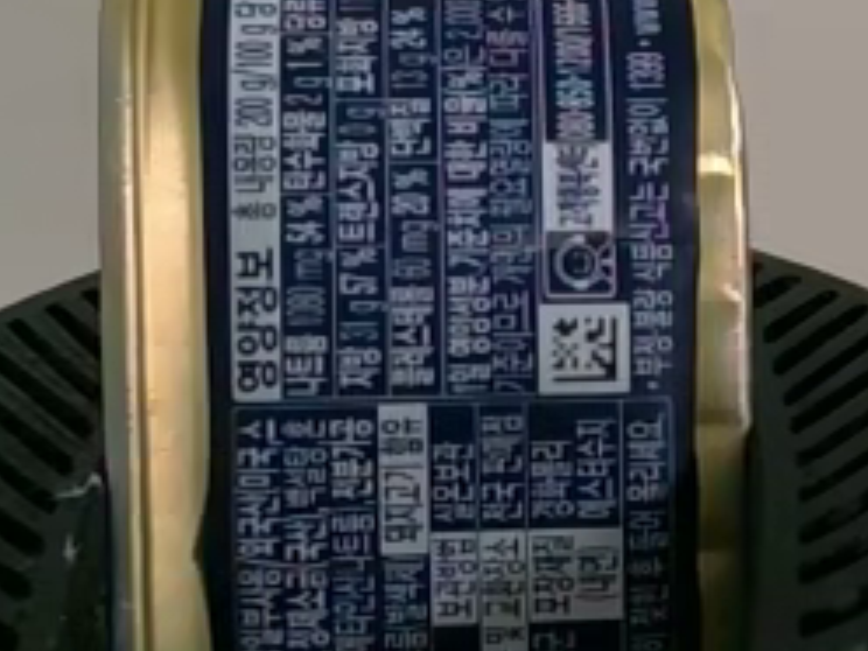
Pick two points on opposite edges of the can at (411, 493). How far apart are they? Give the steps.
True size: about 4.6 cm
Endpoints: (113, 493), (740, 493)
Size in pixels = 740 - 113 = 627 px
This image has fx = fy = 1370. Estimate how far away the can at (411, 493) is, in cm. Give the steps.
Distance from the camera = focal length * true size / size in pixels = 1370 * 4.6 / 627 = 10.1 cm
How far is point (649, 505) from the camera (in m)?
0.104
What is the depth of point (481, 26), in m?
0.105
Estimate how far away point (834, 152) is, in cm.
34.6
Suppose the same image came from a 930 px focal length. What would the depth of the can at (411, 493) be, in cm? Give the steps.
Distance from the camera = focal length * true size / size in pixels = 930 * 4.6 / 627 = 6.8 cm
